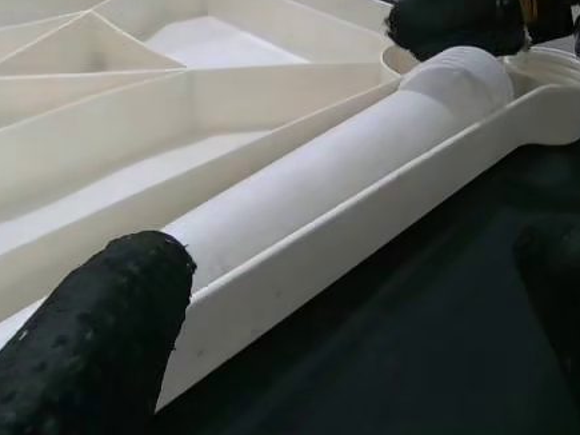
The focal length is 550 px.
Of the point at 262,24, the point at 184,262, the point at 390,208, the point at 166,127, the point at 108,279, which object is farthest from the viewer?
the point at 262,24

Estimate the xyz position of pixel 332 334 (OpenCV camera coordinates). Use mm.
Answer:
(15, 41, 188)

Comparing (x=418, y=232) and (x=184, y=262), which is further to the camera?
(x=418, y=232)

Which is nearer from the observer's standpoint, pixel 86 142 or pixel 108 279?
pixel 108 279

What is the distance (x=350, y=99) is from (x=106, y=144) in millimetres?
112

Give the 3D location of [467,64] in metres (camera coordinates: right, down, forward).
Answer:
(0.077, -0.066, 0.229)

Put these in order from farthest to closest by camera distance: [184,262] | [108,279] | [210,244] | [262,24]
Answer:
[262,24]
[210,244]
[184,262]
[108,279]

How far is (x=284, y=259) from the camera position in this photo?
0.170 metres

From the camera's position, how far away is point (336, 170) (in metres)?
0.189

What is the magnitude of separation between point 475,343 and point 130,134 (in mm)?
175

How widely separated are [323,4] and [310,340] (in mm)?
268

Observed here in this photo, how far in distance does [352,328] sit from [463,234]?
0.075m

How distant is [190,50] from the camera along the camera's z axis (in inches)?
14.54

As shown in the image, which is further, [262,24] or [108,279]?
[262,24]

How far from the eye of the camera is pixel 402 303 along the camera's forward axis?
0.200m

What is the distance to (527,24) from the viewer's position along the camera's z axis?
21.1 cm

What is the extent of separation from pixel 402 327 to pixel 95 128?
15.6 cm

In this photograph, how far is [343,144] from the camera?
0.198 m

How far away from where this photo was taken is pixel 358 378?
0.176 metres

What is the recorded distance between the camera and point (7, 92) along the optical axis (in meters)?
0.245

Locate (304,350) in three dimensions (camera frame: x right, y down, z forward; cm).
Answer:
(0.5, 4.5, 18.3)

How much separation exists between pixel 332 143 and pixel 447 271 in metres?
0.070

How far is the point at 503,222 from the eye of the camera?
0.789 feet
